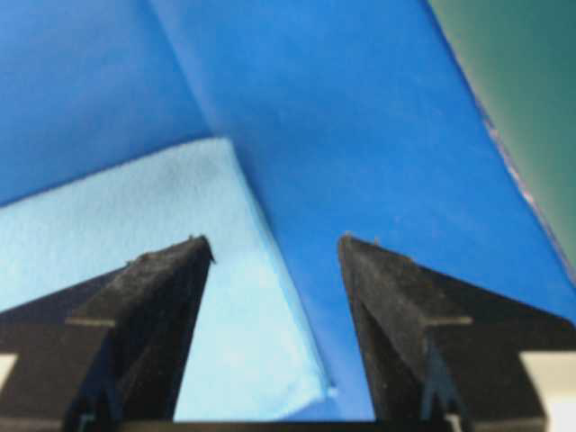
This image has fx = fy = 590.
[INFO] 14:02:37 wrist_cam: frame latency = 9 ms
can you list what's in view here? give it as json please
["light blue cloth", "darker blue cloth", "green surface", "black gripper fingers"]
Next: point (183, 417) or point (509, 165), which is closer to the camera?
point (183, 417)
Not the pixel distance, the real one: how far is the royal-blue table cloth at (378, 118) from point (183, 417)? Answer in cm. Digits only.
17.9
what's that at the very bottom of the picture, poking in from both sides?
black gripper fingers
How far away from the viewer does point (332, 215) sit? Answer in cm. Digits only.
29.7
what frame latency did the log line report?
9 ms
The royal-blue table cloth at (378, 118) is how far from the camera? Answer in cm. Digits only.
31.2
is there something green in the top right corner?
yes, there's a green area in that corner.
